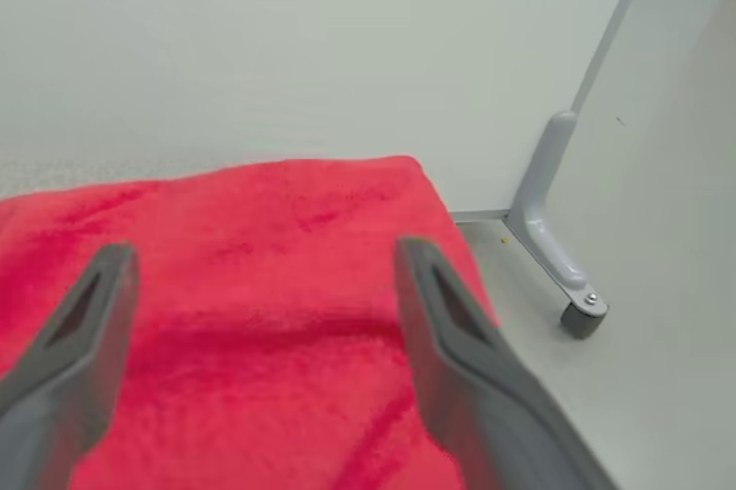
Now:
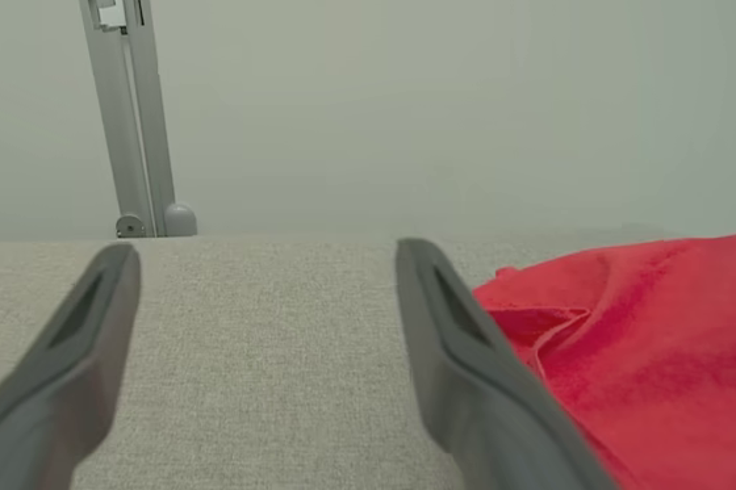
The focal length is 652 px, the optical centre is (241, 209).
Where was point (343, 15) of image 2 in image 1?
out of view
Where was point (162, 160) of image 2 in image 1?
out of view
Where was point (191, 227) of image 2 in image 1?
out of view
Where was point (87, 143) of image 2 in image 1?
out of view
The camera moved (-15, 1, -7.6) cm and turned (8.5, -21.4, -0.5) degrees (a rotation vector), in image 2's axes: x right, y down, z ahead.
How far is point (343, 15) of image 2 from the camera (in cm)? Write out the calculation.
Same point in image 1: out of view, so can't triangulate
Depth by eye ≈ 70.0 cm
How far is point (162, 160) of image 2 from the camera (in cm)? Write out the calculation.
Same point in image 1: out of view, so can't triangulate
Depth by eye ≈ 79.6 cm
